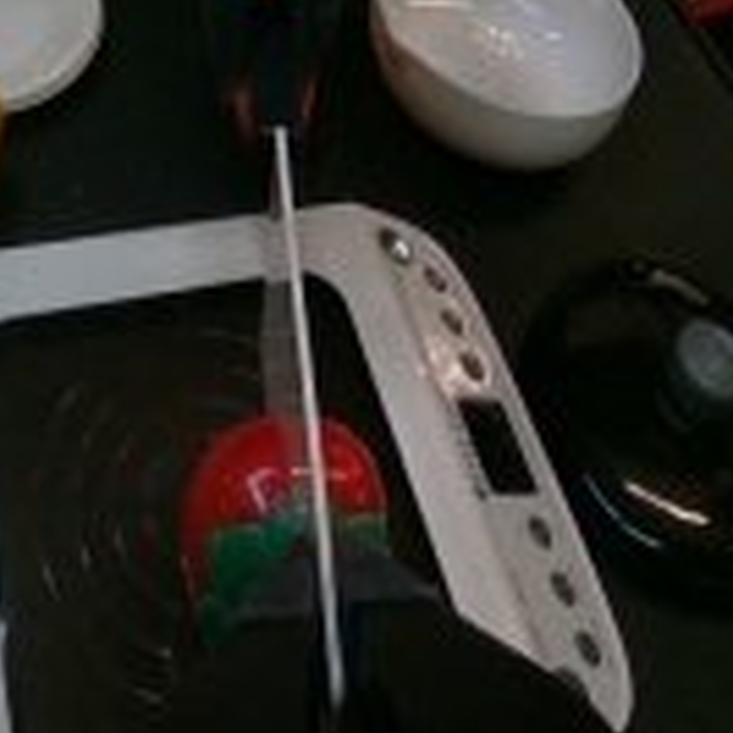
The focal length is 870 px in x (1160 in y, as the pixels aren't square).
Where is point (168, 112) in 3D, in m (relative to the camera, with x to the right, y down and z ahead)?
(-0.072, -0.069, 0.317)

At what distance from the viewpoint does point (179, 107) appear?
320mm

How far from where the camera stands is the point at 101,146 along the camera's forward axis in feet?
0.987

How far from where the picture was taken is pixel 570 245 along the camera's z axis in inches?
13.42

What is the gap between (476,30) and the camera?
0.379 meters

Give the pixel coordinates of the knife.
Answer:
(272, 234)

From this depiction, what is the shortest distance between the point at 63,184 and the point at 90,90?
0.037 metres

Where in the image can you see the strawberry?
(289, 498)

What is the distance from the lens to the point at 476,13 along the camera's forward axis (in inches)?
15.10

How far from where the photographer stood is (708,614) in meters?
0.277

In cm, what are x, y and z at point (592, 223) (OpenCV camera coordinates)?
(8.8, -4.1, 35.1)

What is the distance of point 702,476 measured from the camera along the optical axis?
28.5cm

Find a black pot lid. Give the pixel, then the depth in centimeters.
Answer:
(675, 405), 29.2 centimeters

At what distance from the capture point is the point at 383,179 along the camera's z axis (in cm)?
33.0

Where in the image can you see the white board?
(41,592)
